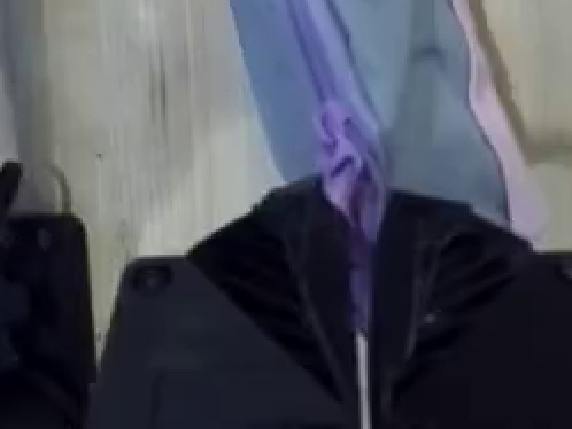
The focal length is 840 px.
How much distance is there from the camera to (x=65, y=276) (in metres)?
0.397

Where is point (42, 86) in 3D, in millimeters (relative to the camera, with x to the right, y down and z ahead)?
(-111, -60, 394)

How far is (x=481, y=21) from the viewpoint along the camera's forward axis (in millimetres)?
315

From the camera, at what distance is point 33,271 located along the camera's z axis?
0.399 m

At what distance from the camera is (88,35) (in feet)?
1.246

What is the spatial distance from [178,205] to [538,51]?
17.0cm

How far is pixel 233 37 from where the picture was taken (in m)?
0.354

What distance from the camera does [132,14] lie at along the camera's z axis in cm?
37.0

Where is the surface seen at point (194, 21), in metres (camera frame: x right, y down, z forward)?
(-0.039, -0.083, 0.360)

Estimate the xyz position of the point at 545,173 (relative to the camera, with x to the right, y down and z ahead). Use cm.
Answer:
(10.0, -1.6, 31.8)

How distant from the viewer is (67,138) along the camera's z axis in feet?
1.292

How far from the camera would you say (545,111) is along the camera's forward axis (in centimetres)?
31.3

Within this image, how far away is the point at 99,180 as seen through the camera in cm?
39.2
